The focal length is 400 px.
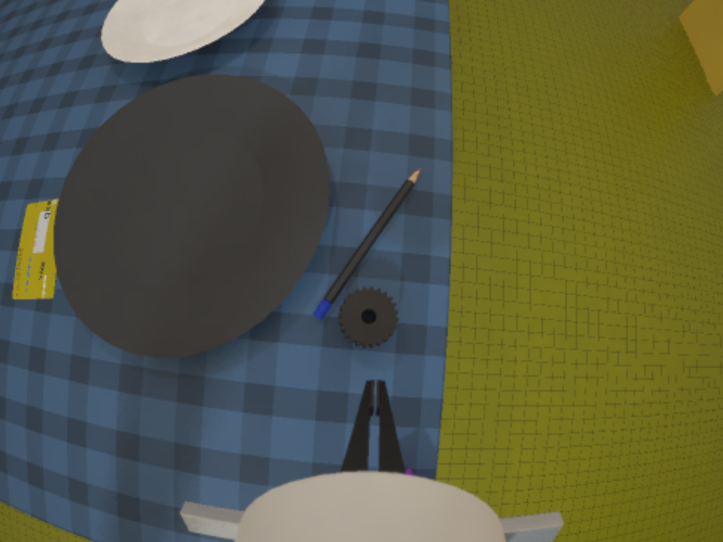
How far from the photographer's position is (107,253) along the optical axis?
0.26 meters

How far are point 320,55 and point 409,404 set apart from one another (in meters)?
0.29

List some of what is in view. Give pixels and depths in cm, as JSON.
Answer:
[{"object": "card", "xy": [36, 253], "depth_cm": 25.9}, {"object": "plate", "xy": [191, 215], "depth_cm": 26.8}, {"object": "pencil", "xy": [365, 247], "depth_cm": 26.5}, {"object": "gear", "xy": [377, 307], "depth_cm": 24.2}]

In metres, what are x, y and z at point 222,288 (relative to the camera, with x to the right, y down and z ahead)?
(-0.092, 0.010, 0.252)

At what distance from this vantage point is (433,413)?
248mm

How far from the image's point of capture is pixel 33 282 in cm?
25.3

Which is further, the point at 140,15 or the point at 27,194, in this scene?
the point at 140,15

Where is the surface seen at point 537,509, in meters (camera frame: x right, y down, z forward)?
(0.478, 0.641, 0.866)

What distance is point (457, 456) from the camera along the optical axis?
89.8cm

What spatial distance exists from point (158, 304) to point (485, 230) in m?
0.94

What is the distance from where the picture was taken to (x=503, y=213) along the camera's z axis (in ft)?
3.47

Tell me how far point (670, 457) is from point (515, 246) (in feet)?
2.90

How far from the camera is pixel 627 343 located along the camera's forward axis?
988 mm

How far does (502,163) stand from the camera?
3.595 feet

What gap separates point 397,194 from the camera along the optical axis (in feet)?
0.91

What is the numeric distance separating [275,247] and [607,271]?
1.11 meters

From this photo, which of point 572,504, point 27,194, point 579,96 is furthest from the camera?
point 579,96

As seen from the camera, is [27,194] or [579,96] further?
[579,96]
